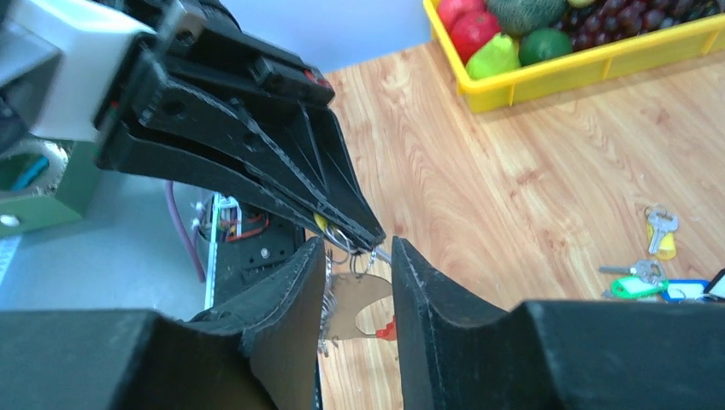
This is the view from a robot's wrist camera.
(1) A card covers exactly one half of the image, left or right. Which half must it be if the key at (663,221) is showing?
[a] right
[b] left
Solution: b
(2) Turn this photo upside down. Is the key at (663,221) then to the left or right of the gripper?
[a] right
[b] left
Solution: b
